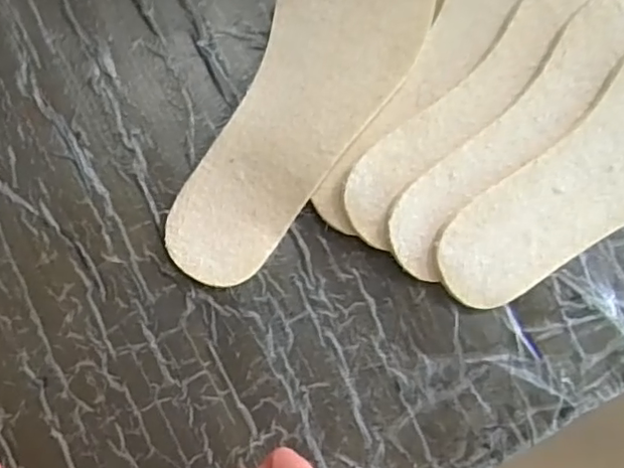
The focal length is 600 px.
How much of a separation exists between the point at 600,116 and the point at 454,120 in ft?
0.305

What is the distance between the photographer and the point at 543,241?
0.393 metres

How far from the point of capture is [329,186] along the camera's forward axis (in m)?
0.366

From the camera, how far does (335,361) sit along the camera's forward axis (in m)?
0.368

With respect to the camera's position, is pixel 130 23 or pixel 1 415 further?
pixel 130 23

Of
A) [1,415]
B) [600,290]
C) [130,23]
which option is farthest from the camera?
[600,290]

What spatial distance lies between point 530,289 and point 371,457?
0.142 m

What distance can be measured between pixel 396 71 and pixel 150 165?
0.162m

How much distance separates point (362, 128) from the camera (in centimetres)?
36.9

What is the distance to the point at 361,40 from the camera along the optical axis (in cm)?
37.5

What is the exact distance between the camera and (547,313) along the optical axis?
396mm

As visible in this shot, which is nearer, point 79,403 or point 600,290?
point 79,403

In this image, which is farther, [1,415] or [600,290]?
[600,290]

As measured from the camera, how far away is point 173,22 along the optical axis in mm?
367

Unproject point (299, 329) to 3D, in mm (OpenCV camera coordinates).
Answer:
(-9, 58, 365)

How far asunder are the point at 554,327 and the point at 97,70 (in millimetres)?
327

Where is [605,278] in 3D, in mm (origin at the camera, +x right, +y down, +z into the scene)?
(184, 28, 408)

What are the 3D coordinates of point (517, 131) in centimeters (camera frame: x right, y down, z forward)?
(12.6, -6.4, 39.1)

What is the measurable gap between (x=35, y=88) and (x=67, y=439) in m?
0.209

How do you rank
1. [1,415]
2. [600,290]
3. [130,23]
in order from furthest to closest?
[600,290], [130,23], [1,415]

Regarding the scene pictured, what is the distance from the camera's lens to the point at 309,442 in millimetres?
357

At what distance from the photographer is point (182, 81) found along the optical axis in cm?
36.5

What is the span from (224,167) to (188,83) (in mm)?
61
